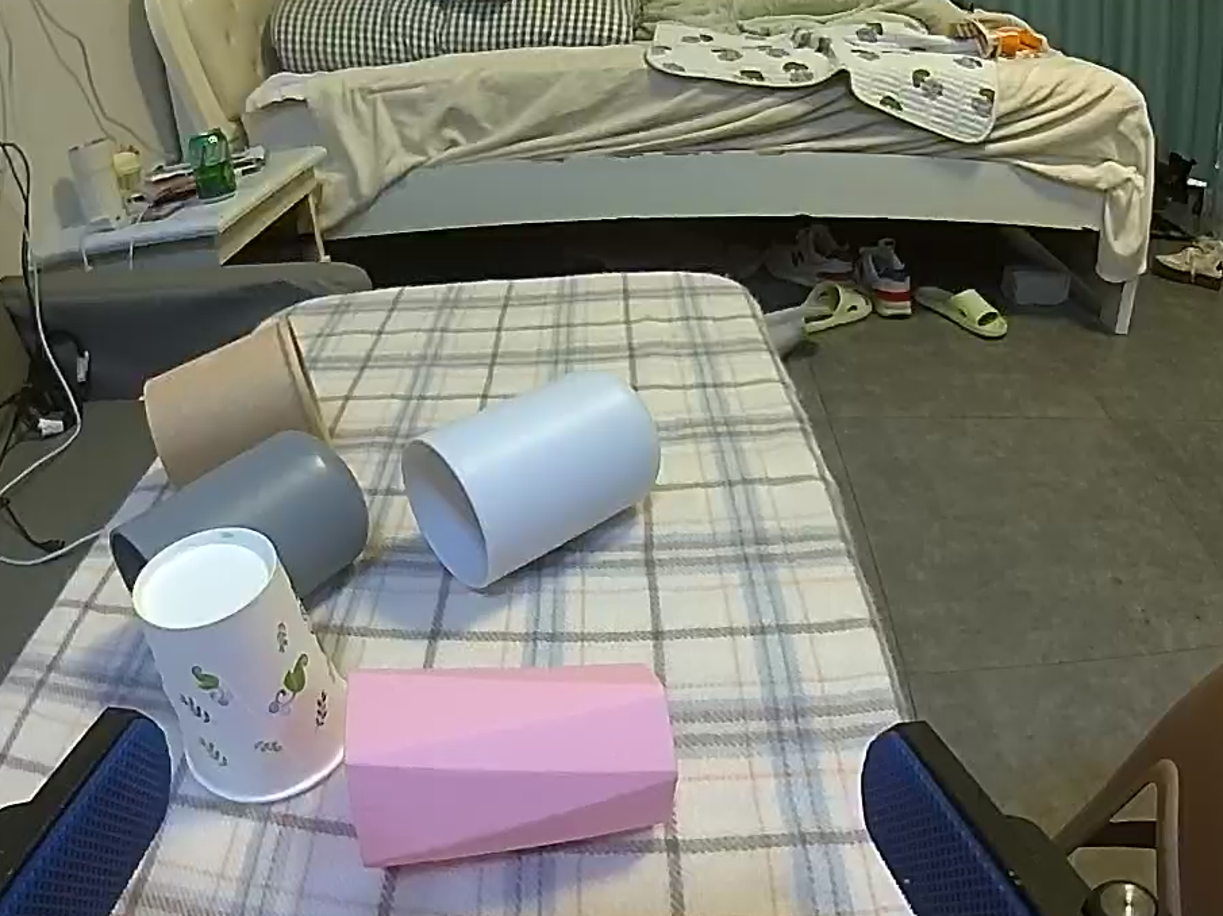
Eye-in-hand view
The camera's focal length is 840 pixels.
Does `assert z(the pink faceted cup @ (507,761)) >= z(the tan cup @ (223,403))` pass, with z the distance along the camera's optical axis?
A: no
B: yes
A
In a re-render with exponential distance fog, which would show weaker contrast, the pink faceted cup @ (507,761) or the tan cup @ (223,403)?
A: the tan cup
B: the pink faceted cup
A
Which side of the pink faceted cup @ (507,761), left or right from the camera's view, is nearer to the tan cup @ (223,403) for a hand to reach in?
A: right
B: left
B
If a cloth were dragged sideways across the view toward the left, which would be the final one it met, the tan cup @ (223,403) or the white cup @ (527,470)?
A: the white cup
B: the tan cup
B
